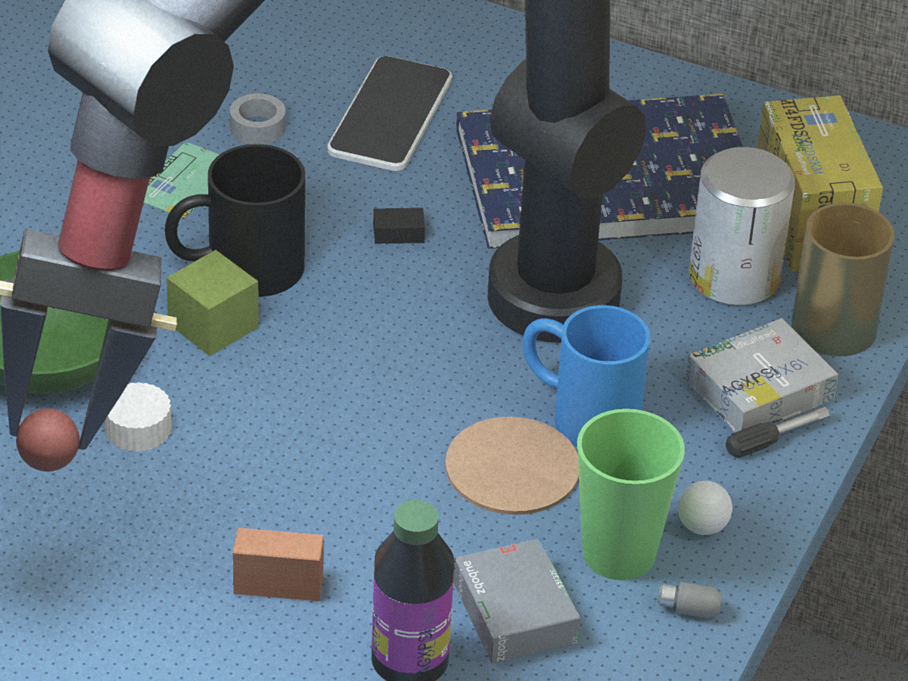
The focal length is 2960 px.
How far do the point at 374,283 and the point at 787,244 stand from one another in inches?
13.33

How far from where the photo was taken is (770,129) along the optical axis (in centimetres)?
242.7

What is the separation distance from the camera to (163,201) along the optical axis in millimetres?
2441

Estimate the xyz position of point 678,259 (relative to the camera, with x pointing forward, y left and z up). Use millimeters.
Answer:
(2414, -183, 66)

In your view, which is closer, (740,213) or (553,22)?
(553,22)

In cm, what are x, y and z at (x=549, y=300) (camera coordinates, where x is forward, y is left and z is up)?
(231.7, -7.5, 3.2)

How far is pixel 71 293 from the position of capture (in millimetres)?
1935

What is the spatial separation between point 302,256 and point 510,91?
0.242m

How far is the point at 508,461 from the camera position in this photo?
2.226m

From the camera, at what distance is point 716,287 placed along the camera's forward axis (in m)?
2.362

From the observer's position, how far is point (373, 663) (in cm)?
207.0

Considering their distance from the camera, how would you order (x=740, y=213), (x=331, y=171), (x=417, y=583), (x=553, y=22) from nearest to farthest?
1. (x=417, y=583)
2. (x=553, y=22)
3. (x=740, y=213)
4. (x=331, y=171)

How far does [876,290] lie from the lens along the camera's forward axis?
2299 millimetres

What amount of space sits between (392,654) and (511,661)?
0.303 feet

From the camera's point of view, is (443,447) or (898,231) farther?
(898,231)

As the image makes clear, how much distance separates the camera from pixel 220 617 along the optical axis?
2102 millimetres

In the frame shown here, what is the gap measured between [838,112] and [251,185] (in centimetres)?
48.5
